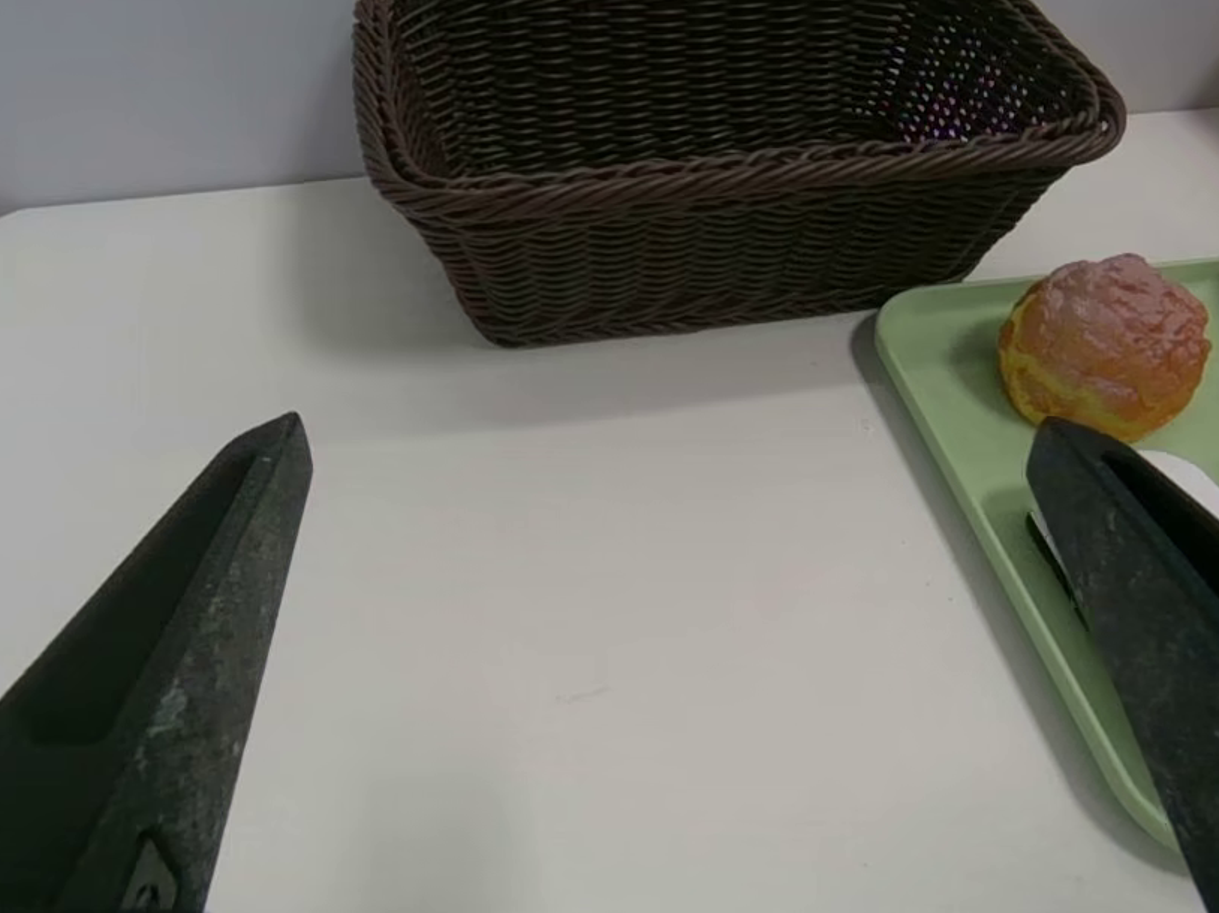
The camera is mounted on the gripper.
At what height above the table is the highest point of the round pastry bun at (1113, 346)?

6.1cm

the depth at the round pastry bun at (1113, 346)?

34.9cm

